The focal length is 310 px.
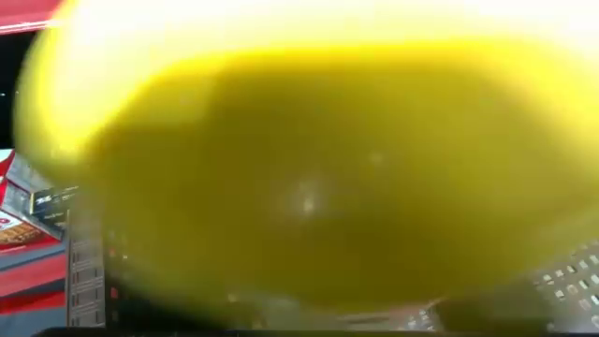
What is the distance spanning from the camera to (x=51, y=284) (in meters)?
0.51

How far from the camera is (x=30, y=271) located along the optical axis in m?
0.49

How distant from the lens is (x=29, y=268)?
490 millimetres
